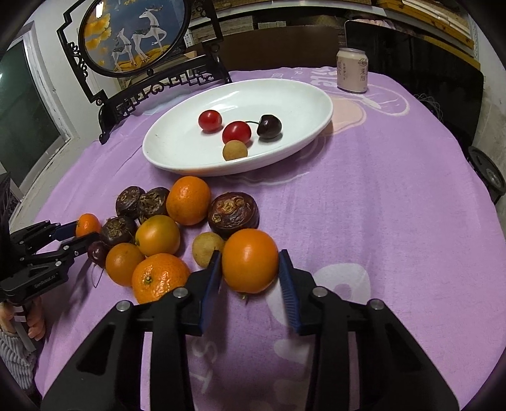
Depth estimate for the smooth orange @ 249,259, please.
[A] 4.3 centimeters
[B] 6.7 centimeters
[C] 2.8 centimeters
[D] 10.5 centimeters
[D]
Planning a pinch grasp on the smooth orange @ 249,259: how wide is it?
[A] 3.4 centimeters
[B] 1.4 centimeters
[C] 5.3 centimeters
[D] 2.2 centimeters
[A]
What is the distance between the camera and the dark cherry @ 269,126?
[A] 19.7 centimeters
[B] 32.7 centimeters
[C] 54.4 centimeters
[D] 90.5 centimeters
[A]
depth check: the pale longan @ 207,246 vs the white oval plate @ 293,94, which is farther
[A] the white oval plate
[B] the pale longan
[A]
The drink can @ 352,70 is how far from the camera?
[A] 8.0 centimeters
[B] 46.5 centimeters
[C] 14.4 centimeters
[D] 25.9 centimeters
[D]
